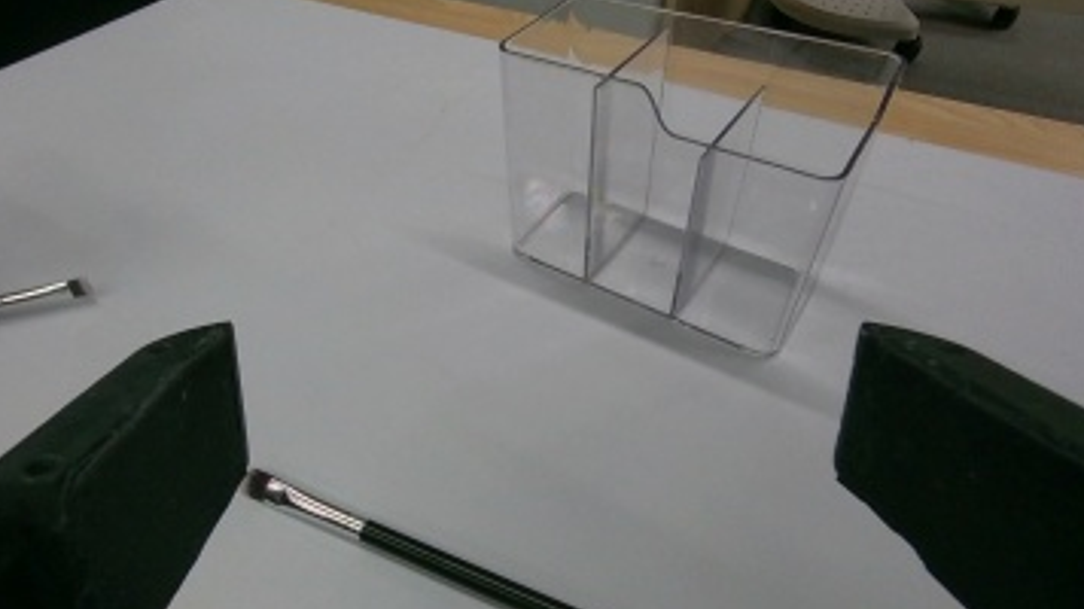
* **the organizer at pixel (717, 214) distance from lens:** 23.1 cm
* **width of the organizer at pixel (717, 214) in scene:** 12.8 cm
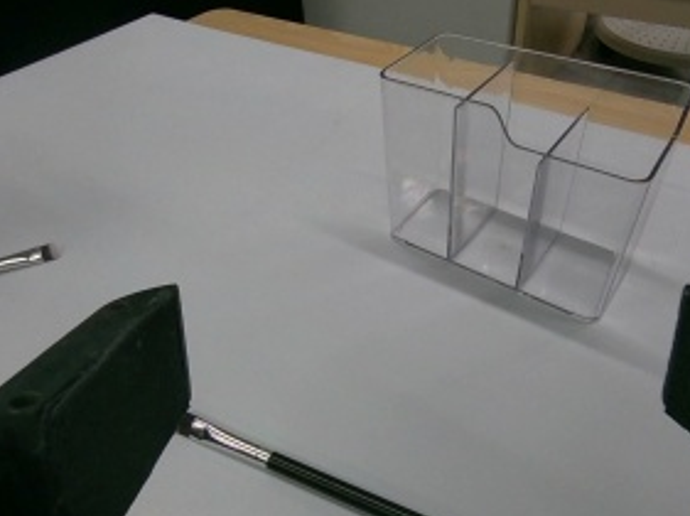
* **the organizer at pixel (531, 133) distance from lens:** 28.2 cm
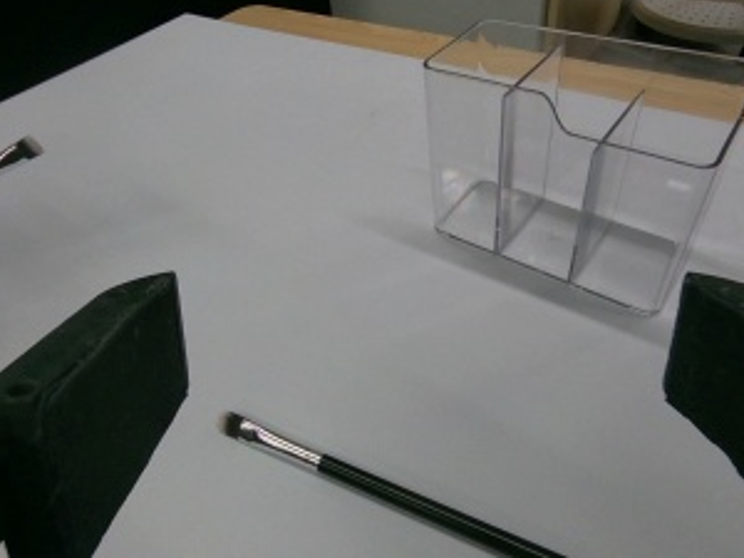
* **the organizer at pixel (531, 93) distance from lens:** 21.8 cm
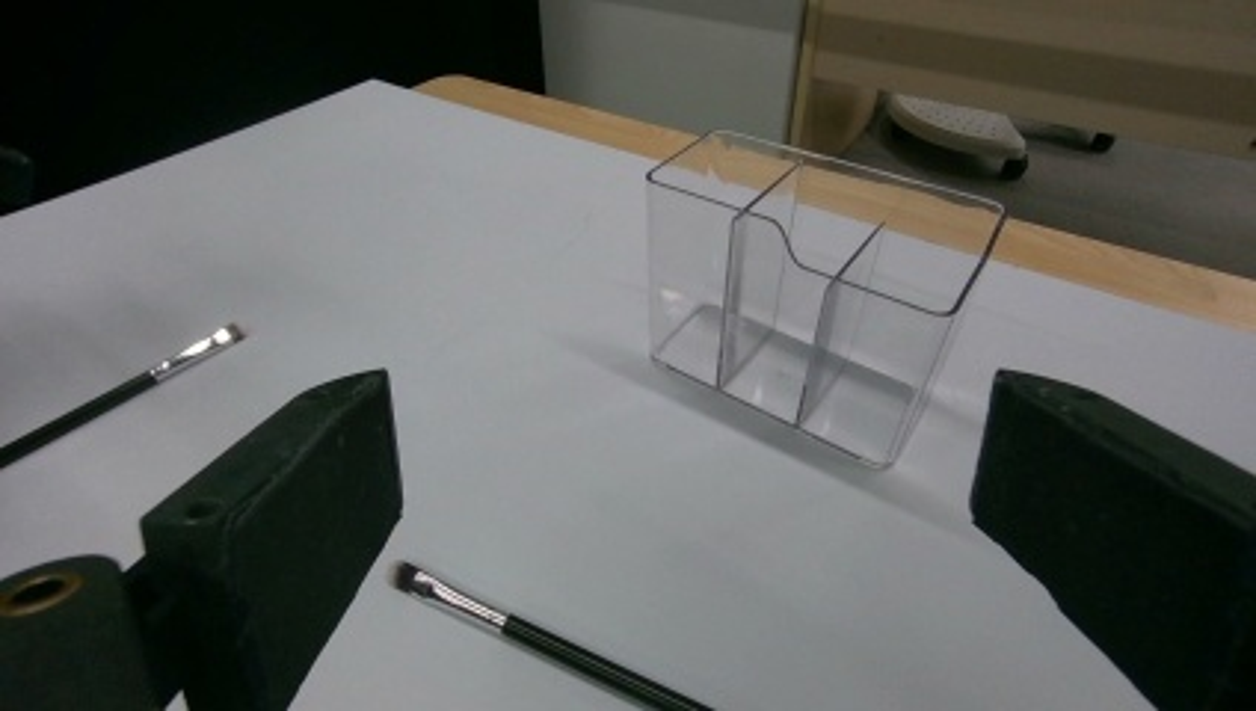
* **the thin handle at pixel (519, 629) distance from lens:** 22.2 cm
